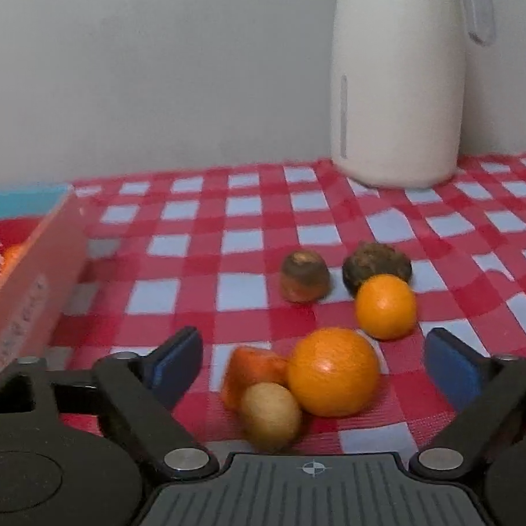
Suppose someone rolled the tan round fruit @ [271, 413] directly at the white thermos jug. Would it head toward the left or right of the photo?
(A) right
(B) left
A
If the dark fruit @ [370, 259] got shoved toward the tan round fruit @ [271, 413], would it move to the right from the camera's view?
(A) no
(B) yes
A
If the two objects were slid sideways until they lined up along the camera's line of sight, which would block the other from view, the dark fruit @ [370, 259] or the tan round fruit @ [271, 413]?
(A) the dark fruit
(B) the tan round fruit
B
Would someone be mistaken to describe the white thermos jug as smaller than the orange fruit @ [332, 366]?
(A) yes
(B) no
A
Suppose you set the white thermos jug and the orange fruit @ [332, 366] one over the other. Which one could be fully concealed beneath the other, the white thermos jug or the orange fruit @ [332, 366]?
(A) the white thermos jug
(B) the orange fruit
B
